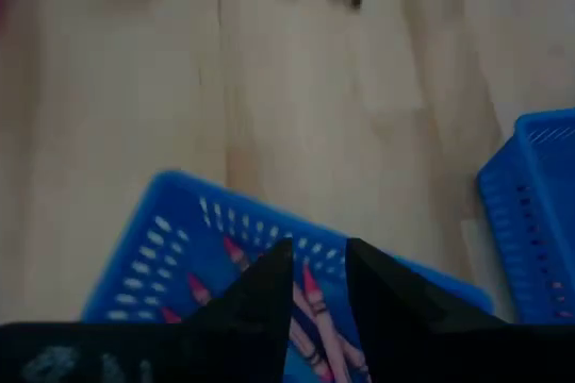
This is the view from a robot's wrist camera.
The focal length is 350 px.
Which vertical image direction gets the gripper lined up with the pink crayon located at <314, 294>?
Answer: down
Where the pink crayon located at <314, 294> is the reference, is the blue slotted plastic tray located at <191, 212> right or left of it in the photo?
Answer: left
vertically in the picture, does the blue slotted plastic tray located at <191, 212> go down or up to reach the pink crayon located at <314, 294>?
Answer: down
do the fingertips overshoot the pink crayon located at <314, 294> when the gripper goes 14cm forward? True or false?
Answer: true
